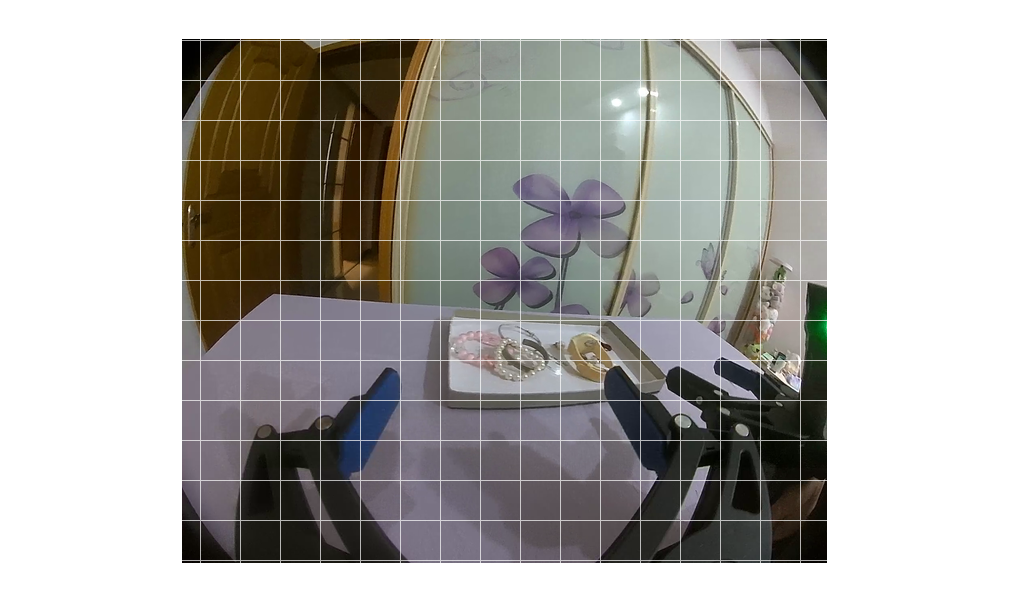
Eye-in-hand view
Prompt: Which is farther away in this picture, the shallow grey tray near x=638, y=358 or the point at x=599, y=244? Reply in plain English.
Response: The point at x=599, y=244, I'd say.

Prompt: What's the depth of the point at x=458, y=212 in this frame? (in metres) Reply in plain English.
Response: 0.700 m or so.

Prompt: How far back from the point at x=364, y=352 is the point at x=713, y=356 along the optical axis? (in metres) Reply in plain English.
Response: I'd say 0.130 m.

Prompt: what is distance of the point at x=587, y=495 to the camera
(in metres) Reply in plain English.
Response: 0.157 m or so.

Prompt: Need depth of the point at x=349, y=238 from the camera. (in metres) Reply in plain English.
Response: Its depth is about 2.544 m.

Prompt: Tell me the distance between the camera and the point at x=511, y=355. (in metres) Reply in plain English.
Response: Around 0.319 m.

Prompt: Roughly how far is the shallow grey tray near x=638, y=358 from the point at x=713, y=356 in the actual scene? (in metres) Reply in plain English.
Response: Approximately 0.289 m.

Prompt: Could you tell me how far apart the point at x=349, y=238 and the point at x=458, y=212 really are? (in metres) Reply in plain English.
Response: Best guess: 2.598 m.

